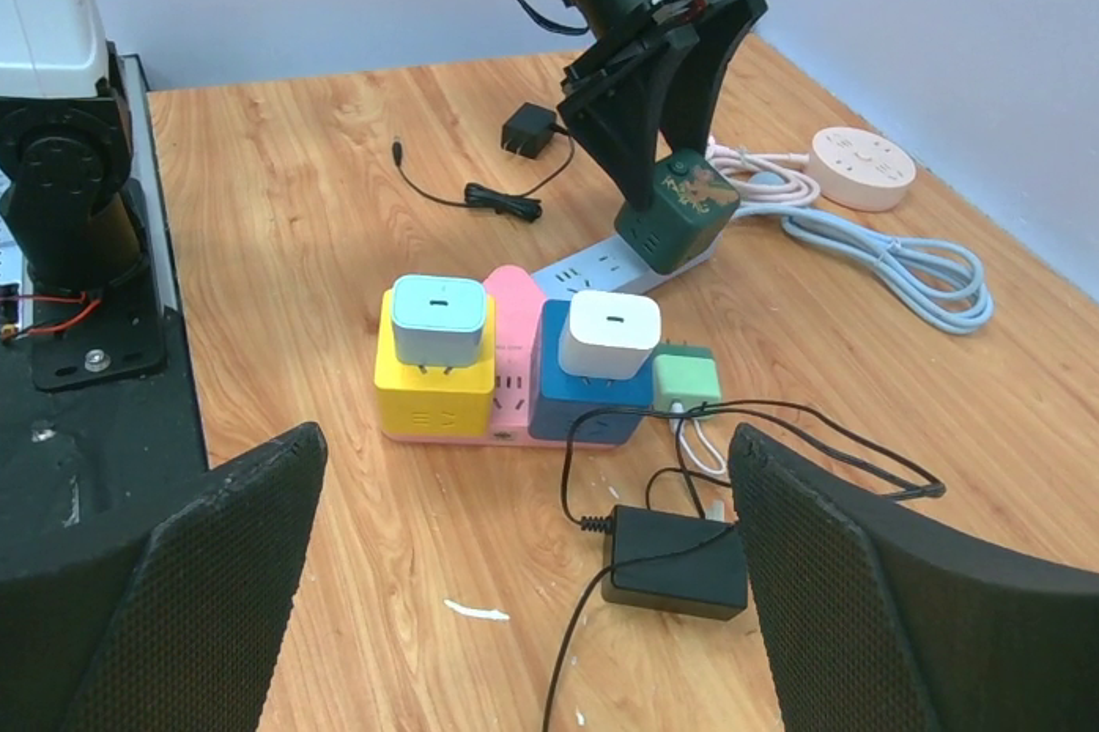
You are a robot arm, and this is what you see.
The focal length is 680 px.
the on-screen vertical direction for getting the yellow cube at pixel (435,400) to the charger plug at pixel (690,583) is down
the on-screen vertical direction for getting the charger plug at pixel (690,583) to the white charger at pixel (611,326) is up
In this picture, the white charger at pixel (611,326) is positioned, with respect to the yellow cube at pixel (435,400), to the right.
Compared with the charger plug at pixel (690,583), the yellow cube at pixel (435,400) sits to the left in the photo.
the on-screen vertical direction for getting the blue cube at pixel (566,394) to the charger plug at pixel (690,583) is down
